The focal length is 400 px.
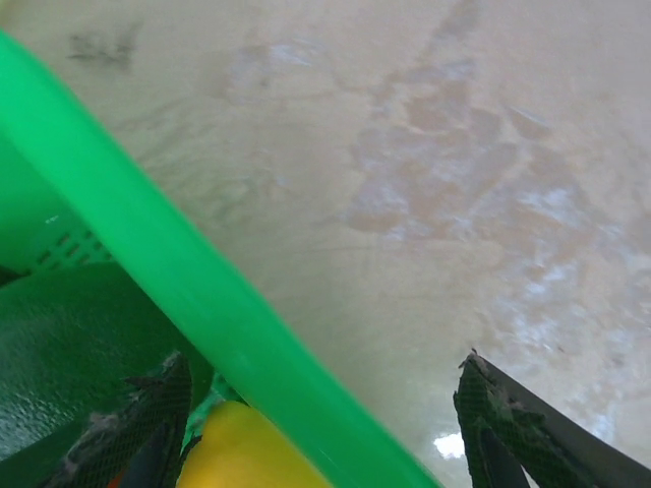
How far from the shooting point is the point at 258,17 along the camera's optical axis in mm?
180

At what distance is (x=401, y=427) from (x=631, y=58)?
191 millimetres

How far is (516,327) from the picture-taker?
6.81 inches

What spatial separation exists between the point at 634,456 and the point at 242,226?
195mm

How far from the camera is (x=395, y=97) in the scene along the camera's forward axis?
177mm

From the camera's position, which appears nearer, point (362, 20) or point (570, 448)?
point (570, 448)

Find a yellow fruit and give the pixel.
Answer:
(239, 451)

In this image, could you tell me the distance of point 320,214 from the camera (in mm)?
177

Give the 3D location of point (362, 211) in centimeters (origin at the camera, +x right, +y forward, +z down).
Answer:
(1.7, 17.6, -1.3)

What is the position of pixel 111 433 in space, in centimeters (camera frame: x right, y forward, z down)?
(-3.2, 6.1, 2.9)

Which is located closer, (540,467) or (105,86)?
(540,467)

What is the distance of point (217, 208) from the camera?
0.583 feet

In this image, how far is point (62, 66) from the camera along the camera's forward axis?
181 mm

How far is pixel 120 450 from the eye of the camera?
63 millimetres

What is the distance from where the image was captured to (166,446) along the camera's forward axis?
79 millimetres

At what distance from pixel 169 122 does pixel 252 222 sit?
59 mm

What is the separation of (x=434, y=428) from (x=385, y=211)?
9.6cm
